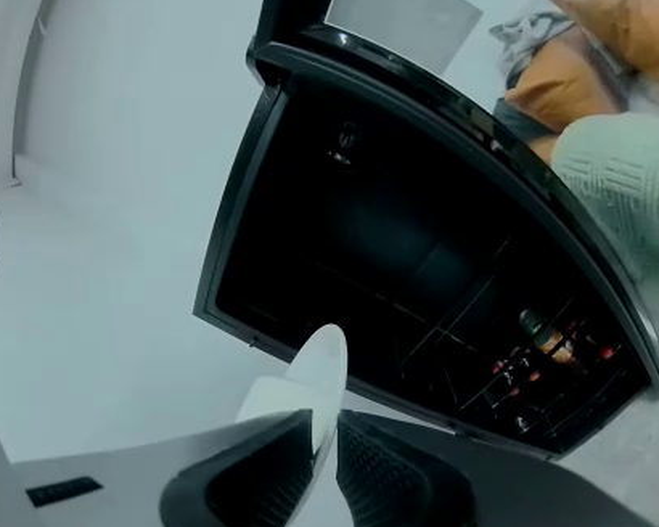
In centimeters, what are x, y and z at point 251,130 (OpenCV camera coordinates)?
(-8.3, -14.6, 24.7)

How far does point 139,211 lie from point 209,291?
64.2cm

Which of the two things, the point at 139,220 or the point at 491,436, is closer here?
the point at 491,436

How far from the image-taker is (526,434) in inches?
15.68

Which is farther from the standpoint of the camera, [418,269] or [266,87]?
[418,269]

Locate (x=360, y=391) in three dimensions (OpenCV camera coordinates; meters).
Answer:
(0.051, 0.202, 0.352)

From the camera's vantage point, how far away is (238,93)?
1.935 feet

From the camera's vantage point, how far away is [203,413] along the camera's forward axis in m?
0.489

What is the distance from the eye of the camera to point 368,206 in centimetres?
54.5

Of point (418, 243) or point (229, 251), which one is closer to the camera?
point (229, 251)

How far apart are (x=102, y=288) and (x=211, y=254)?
678 millimetres

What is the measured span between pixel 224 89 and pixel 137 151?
1.148 feet

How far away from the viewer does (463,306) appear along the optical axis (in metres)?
0.580

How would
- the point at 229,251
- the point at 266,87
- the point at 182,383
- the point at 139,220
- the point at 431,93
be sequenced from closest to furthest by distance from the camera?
1. the point at 431,93
2. the point at 266,87
3. the point at 229,251
4. the point at 182,383
5. the point at 139,220

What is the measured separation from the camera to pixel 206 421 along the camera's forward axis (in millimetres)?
476

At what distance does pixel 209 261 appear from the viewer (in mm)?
305

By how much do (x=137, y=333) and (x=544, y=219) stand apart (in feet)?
2.890

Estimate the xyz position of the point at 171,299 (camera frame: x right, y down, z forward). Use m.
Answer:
(-0.535, 0.111, 0.726)

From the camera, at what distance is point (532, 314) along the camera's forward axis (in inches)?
18.90

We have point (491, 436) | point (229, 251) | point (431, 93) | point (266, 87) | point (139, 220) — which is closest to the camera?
point (431, 93)

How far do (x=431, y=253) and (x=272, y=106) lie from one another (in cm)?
46.5

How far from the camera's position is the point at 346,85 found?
0.561 ft

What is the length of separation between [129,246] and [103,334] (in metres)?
0.350
